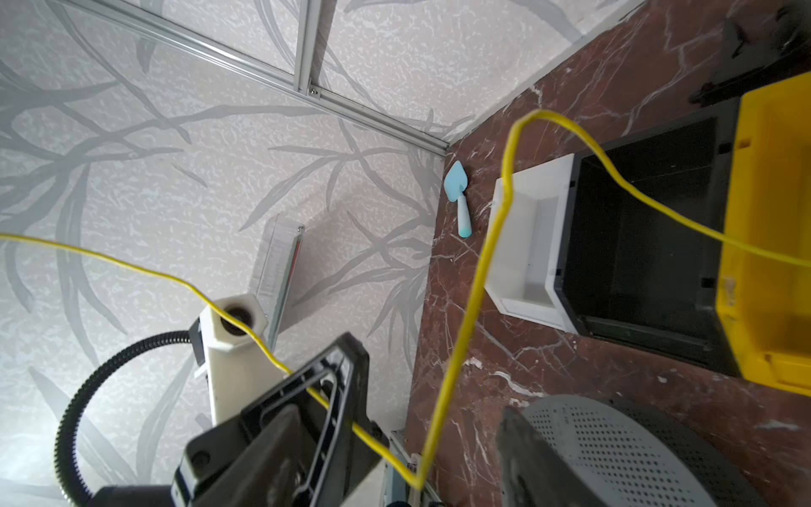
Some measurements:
**Would you need to subtract from the black bin located at (x=638, y=266)'s x-coordinate to reach the centre's x? Return JSON.**
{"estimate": "yes"}

**Hooking the gray perforated spool located at (x=618, y=458) and towing it rightward across the picture would take it which way, away from the centre or toward the centre? Return JSON.**
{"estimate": "away from the centre"}

